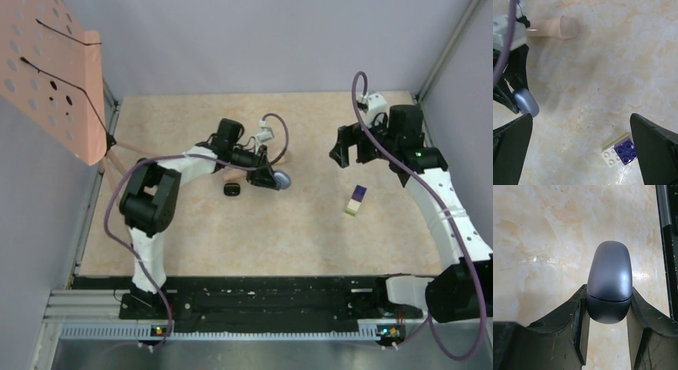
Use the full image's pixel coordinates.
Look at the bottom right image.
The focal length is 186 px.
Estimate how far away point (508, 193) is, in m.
0.190
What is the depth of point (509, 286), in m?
0.173
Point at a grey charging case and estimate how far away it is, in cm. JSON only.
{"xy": [610, 269], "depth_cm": 11.4}
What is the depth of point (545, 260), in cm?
20.2
